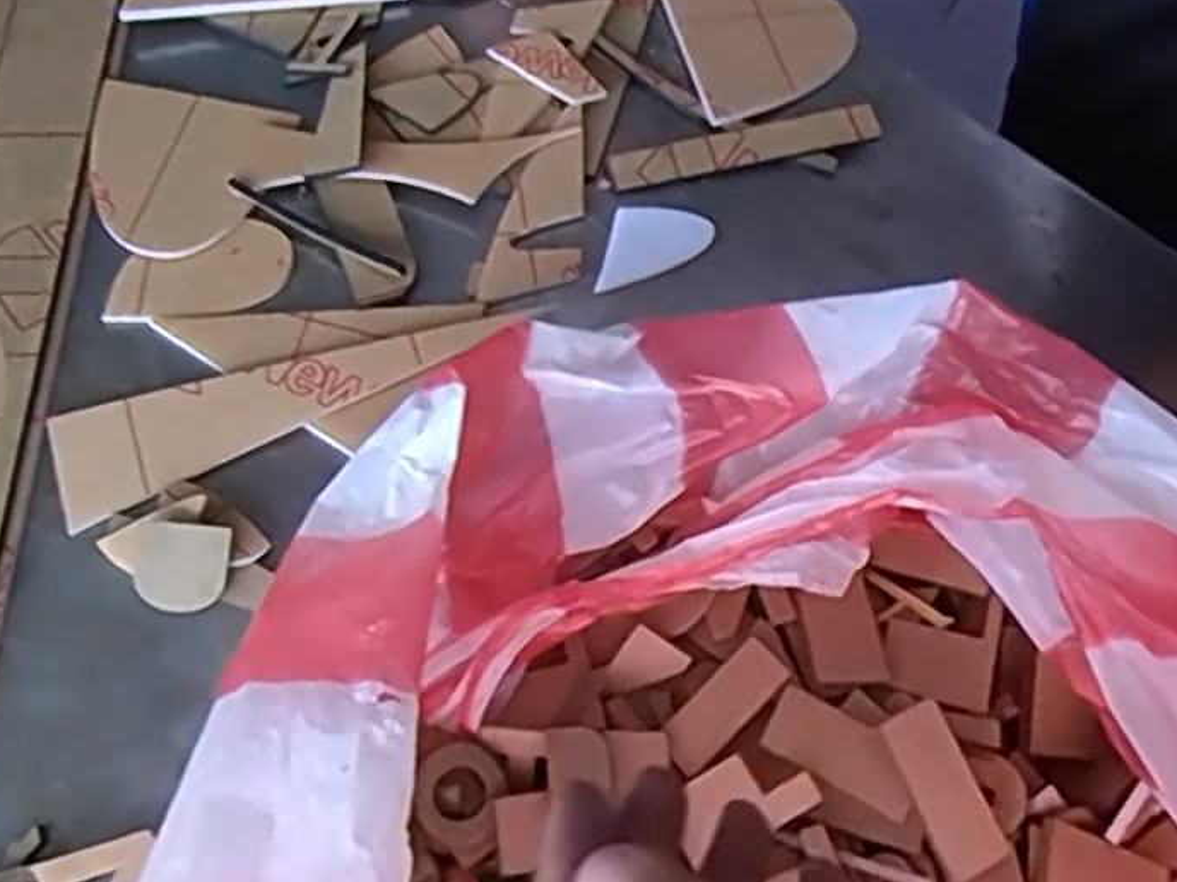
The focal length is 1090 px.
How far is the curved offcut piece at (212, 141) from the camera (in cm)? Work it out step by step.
Edge pixels: (87, 177), (362, 139)
Physical size: about 10.8 cm
Size in the image = sqrt((362 - 87)^2 + (177 - 139)^2) = 278 px
Distance from the camera = focal length * physical size / size in the image = 1090 * 10.8 / 278 = 42.3 cm
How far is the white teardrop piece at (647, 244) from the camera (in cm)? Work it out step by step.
Edge pixels: (599, 271), (716, 232)
Physical size: about 4.6 cm
Size in the image = sqrt((716 - 599)^2 + (271 - 232)^2) = 123 px
Distance from the camera = focal length * physical size / size in the image = 1090 * 4.6 / 123 = 40.8 cm
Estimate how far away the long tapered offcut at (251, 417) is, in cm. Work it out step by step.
Edge pixels: (65, 528), (524, 314)
Physical size: about 17.4 cm
Size in the image = sqrt((524 - 65)^2 + (528 - 314)^2) = 506 px
Distance from the camera = focal length * physical size / size in the image = 1090 * 17.4 / 506 = 37.5 cm
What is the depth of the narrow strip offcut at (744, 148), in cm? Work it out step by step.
Edge pixels: (607, 174), (878, 119)
Physical size: about 10.8 cm
Size in the image = sqrt((878 - 607)^2 + (174 - 119)^2) = 277 px
Distance from the camera = focal length * physical size / size in the image = 1090 * 10.8 / 277 = 42.5 cm
